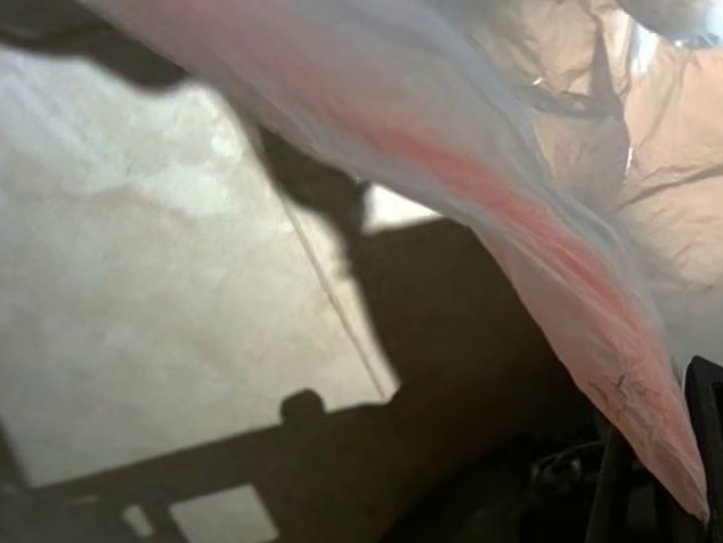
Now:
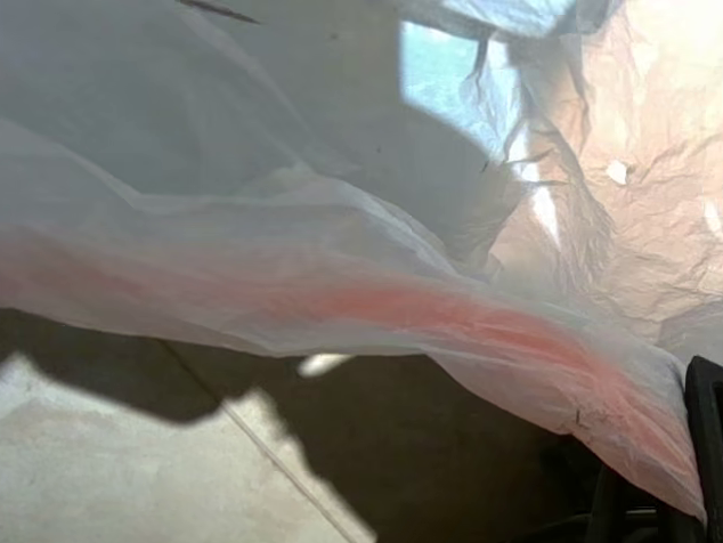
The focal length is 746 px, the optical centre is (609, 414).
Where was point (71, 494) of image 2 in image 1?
[138, 278]
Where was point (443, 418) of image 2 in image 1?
[490, 297]
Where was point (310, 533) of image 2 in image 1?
[343, 367]
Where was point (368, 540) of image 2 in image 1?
[392, 386]
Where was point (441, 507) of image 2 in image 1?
[464, 374]
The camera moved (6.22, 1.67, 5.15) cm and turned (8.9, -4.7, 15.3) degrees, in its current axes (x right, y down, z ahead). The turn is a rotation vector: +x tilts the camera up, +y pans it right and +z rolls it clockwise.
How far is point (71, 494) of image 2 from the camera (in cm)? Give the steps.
In image 1: (138, 278)
Lens distortion: small
Without the rotation = (138, 278) rotated by (-8.9, 4.7, -15.3) degrees = (217, 512)
Disparity in x = 217 − 71 = 146 px
Pixels from centre = 217 − 609 = -392 px
Depth = (focal length × move right − pixels from centre × move ahead) ÷ disparity = (746 × 6.22 − (-392) × 5.15) ÷ 146 = (4640.12 − (-2018.8)) ÷ 146 = 6658.92 ÷ 146 = 45.6 cm
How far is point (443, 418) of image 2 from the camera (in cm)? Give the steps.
In image 1: (490, 297)
Lens distortion: small
Without the rotation = (490, 297) rotated by (-8.9, 4.7, -15.3) degrees = (541, 440)
Disparity in x = 541 − 443 = 98 px
Pixels from centre = 541 − 609 = -68 px
Depth = (focal length × move right − pixels from centre × move ahead) ÷ disparity = (746 × 6.22 − (-68) × 5.15) ÷ 98 = (4640.12 − (-350.2)) ÷ 98 = 4990.32 ÷ 98 = 50.9 cm
